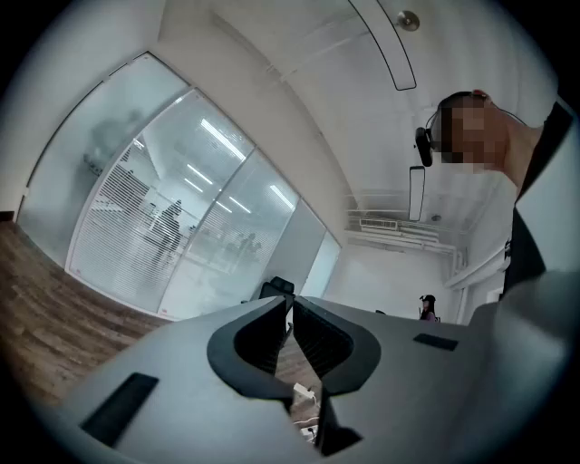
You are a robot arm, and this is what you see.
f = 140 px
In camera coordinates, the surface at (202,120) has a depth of 98.1 cm.
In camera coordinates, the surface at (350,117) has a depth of 141.8 cm.
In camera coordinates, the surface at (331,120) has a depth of 158.1 cm.
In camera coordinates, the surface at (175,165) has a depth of 92.8 cm.
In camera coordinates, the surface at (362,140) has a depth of 164.4 cm.
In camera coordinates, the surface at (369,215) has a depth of 294.6 cm.
